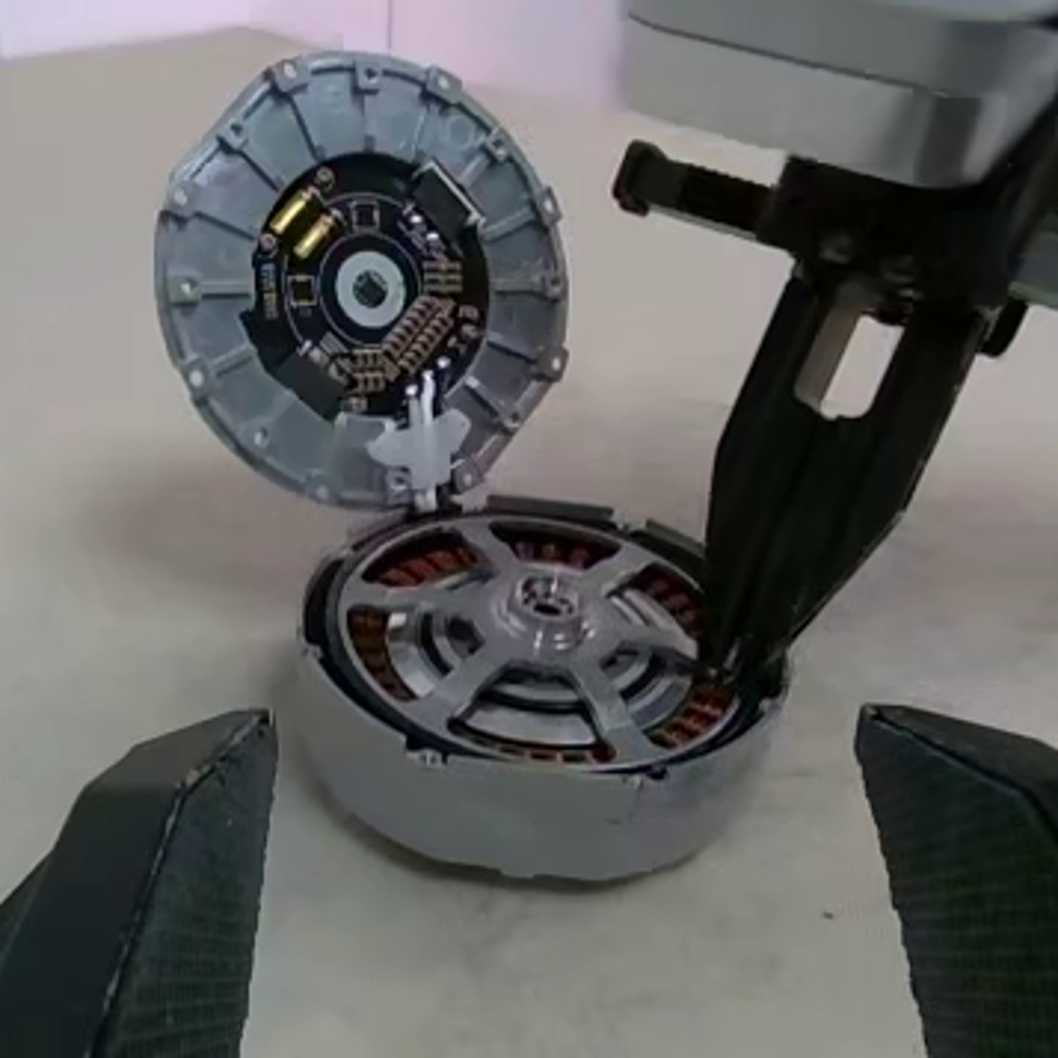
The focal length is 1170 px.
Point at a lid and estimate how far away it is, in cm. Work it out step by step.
Position in the image: (363, 294)
Edges: (215, 135), (510, 430)
Apparent span = sqrt((510 - 215)**2 + (430 - 135)**2) = 417 px
Real span ~ 8.2 cm
Distance from the camera = focal length * real span / apparent span = 1170 * 8.2 / 417 = 23.0 cm
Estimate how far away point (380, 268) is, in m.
0.23
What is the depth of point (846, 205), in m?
0.17
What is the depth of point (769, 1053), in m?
0.19
